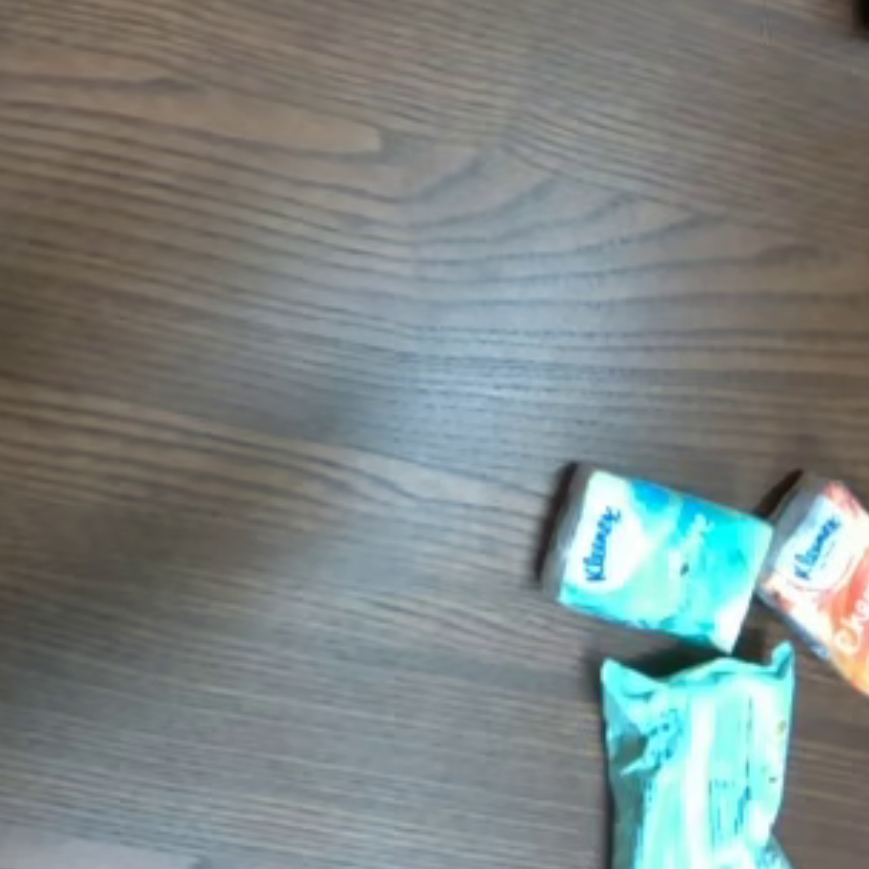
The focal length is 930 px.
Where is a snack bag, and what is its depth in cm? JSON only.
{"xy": [696, 724], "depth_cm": 34.8}
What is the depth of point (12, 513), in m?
0.34
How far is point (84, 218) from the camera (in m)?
0.34
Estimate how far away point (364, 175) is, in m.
0.36
